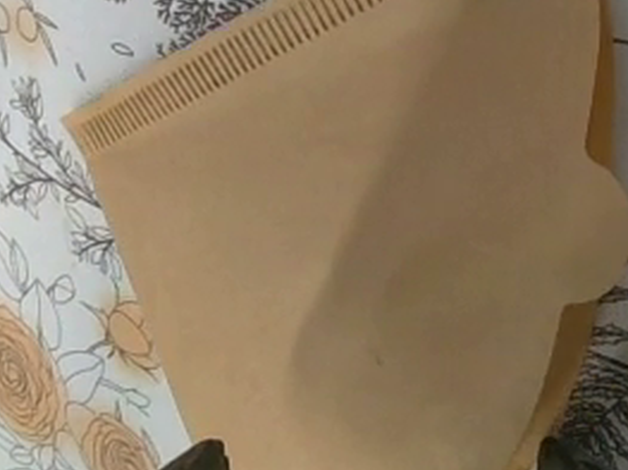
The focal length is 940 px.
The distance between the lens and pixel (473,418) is 5.8in.
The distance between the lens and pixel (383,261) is 5.9in.
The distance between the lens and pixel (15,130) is 8.5in.
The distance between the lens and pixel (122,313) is 8.2in.
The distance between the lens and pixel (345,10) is 5.7in.
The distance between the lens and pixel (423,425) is 6.0in.
